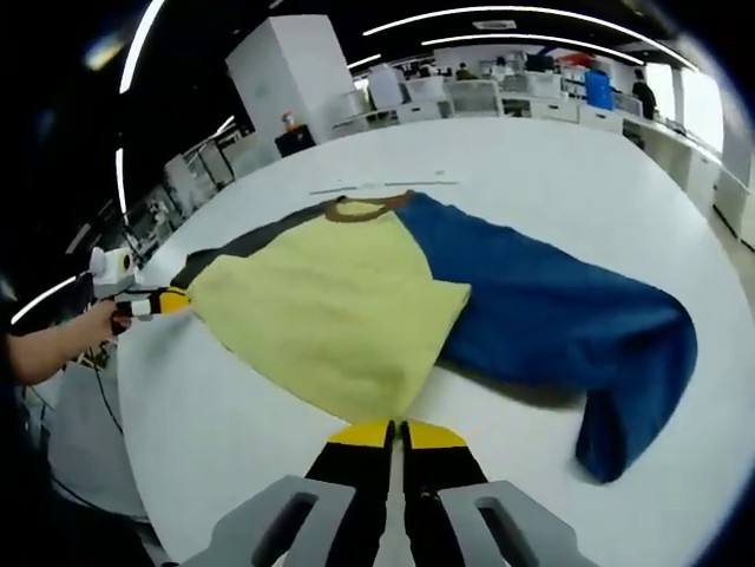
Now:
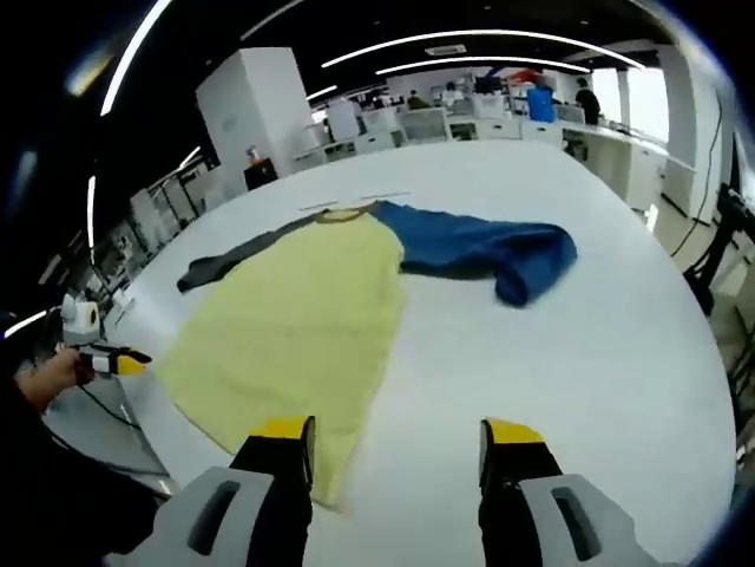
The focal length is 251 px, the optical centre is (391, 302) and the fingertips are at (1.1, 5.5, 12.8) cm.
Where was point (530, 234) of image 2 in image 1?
[649, 324]
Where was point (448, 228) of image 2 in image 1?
[514, 265]
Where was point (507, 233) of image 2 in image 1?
[618, 318]
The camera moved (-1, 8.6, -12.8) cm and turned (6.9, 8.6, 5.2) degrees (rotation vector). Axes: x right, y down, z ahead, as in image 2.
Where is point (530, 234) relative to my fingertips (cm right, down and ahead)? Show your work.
Same point in image 1: (649, 324)
Lens distortion: too large to triangulate
Depth ≈ 24.5 cm
Right of the camera ≈ 15.7 cm
Down from the camera ≈ -7.6 cm
Offset = (right, down, depth) - fingertips = (15.7, -7.6, 24.5) - (1.1, 5.5, 12.8) = (14.6, -13.1, 11.7) cm
If I closed now, would that point be between the fingertips? no
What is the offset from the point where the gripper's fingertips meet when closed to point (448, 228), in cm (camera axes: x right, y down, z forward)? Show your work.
Same point in image 1: (514, 265)
Lens distortion: small
Without the rotation = (514, 265) rotated by (-6.9, -8.6, -5.2) degrees = (467, 288)
Disparity in y = 288 - 228 = 60 px
Pixels from centre = 288 - 302 = -14 px
Depth = (focal length · move down - pixels from centre · move ahead) / disparity = (251 · 8.6 - (-14) · (-12.8)) / 60 = (2158.6 - 179.2) / 60 = 1979.4 / 60 = 33.0 cm
Right of the camera ≈ 8.0 cm
Down from the camera ≈ -10.2 cm
Offset = (right, down, depth) - fingertips = (8.0, -10.2, 33.0) - (1.1, 5.5, 12.8) = (6.9, -15.7, 20.2) cm
If I closed now, would that point be between the fingertips? no
